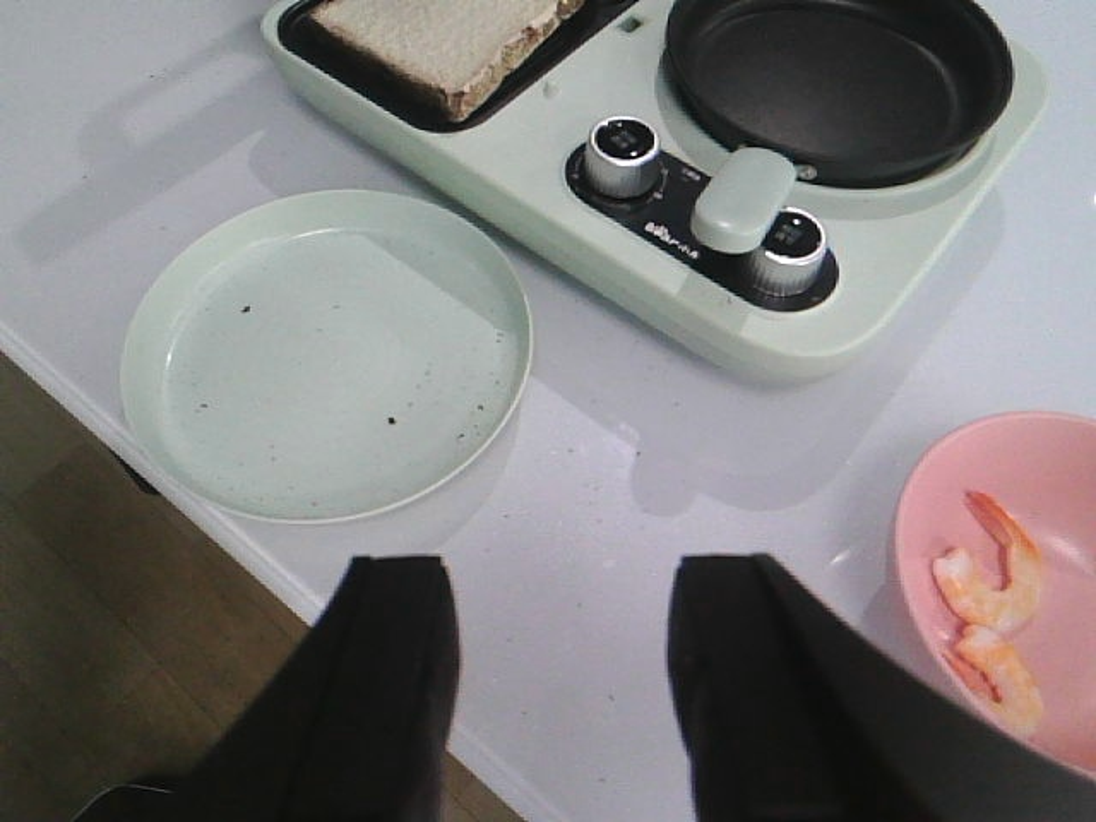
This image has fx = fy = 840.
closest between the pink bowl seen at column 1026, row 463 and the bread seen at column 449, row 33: the pink bowl
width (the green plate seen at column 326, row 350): 183 millimeters
